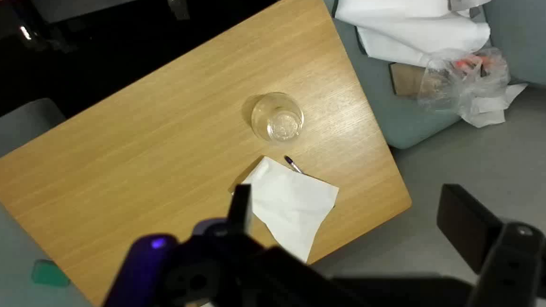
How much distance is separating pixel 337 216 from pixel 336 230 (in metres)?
0.03

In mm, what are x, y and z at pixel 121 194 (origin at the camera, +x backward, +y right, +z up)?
(-623, -270, -73)

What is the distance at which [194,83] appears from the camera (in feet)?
1.93

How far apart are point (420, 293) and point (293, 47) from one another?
1.818 feet

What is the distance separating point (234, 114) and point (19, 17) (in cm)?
34.8

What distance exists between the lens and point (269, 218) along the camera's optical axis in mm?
680

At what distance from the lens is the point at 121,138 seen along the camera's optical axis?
1.952 feet

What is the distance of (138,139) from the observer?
1.973ft

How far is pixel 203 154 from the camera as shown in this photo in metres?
0.63

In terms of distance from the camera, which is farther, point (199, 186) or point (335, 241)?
point (335, 241)

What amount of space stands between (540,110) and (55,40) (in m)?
1.03

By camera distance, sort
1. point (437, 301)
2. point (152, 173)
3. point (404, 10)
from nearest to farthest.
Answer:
point (437, 301) < point (152, 173) < point (404, 10)

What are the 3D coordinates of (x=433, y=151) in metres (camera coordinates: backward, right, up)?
(-0.932, 0.435, 0.006)

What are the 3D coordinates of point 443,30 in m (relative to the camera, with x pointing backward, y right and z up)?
(-0.824, 0.406, 0.294)

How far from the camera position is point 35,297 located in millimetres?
977

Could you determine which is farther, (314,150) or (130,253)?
(314,150)

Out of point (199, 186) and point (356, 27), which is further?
point (356, 27)

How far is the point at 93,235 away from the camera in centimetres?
63.3

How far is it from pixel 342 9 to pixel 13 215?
0.76m

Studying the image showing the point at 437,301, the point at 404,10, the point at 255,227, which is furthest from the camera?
the point at 404,10

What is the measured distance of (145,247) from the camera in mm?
104

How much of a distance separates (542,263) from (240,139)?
0.56 meters

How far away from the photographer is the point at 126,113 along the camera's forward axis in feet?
1.91
